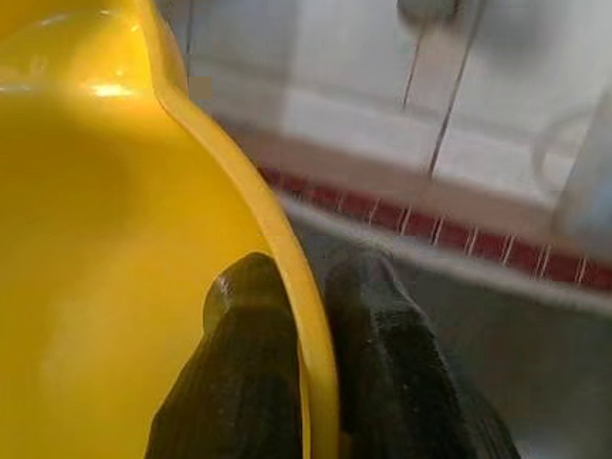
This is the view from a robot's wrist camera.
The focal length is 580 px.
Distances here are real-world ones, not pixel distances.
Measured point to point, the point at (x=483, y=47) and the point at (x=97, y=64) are 290 mm apart.
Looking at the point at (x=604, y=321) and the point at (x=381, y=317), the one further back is the point at (x=604, y=321).
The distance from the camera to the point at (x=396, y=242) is 322 mm.
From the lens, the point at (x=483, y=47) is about 358 mm away.
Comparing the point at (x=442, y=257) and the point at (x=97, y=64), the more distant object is the point at (x=442, y=257).
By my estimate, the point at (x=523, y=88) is 361 mm from the camera.
